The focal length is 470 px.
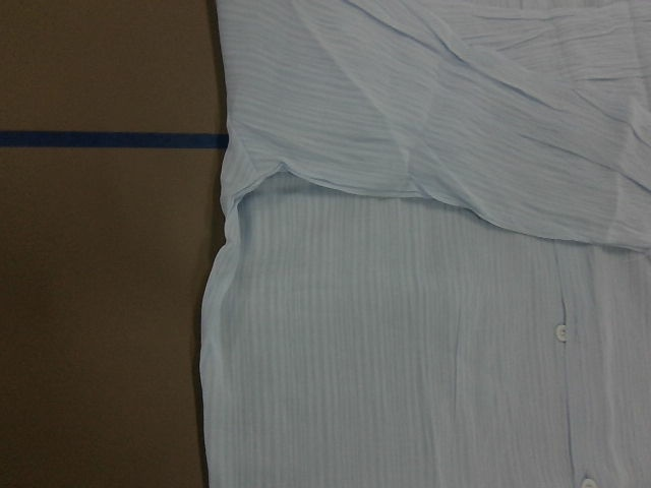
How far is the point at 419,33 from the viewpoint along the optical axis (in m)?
0.353

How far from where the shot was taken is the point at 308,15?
0.332m

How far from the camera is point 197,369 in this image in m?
0.282

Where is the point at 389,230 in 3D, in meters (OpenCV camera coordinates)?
(0.043, -0.011, 0.325)

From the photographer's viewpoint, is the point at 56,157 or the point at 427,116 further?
the point at 427,116

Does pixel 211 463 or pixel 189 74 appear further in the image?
pixel 189 74

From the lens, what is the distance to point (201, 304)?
0.941 ft

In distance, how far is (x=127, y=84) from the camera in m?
0.293

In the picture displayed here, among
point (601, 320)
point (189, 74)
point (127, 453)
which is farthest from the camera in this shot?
point (601, 320)

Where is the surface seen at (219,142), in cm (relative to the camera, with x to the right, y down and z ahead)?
(-6.8, -6.7, 30.3)

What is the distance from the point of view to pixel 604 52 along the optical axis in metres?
0.397

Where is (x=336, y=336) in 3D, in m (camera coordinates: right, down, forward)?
(0.007, 0.058, 0.306)

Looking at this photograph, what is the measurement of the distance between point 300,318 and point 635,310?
10.37 inches

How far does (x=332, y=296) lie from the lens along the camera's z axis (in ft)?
1.013

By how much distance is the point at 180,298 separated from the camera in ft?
0.932

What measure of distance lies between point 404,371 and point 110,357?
18.1 centimetres

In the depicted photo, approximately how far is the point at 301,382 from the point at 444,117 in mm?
213

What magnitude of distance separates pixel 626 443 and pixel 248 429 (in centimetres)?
27.7

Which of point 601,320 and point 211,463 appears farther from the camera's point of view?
point 601,320

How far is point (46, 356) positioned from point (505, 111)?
0.350 m

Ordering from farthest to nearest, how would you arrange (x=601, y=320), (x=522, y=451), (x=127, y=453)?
(x=601, y=320), (x=522, y=451), (x=127, y=453)

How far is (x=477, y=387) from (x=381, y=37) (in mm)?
258

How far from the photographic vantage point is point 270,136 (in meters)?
0.312
